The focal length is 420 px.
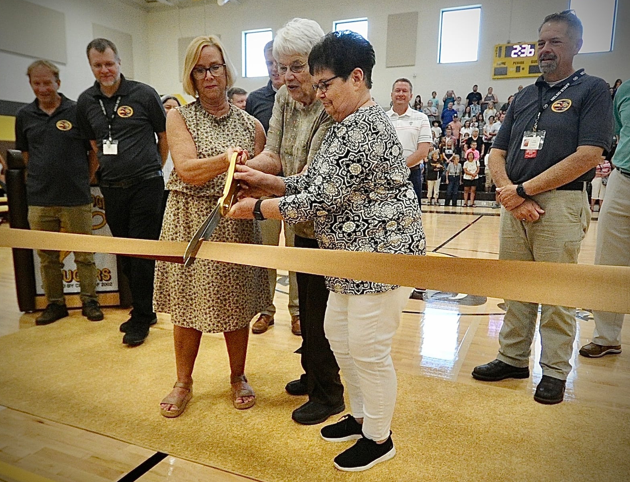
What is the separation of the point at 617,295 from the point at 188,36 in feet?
7.09

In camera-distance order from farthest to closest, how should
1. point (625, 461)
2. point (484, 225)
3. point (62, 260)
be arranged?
point (484, 225), point (62, 260), point (625, 461)

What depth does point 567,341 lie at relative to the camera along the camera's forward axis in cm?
179

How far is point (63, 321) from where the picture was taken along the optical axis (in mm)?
2753

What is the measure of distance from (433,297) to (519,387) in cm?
136

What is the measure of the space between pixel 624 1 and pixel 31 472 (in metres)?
2.34

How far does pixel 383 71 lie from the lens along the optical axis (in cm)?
367

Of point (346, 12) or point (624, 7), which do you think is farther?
point (346, 12)

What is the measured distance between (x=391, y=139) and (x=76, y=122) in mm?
1855

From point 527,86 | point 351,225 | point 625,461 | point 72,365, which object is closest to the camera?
point 351,225

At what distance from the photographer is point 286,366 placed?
6.89ft

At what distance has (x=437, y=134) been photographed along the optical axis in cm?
533

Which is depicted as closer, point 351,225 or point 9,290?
point 351,225

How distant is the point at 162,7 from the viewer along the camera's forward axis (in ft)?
9.89

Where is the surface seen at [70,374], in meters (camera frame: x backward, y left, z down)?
(-2.02, 1.17, 0.64)

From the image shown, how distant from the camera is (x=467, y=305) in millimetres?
3057

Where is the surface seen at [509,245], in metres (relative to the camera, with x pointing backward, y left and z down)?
(-1.89, -0.87, 0.02)

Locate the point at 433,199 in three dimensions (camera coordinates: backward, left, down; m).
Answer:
(-7.98, -2.25, -0.79)

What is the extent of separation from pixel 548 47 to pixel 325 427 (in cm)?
162

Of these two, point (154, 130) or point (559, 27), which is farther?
point (154, 130)

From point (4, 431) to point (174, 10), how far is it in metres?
2.60

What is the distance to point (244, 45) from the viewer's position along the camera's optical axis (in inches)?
118

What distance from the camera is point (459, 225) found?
671 cm
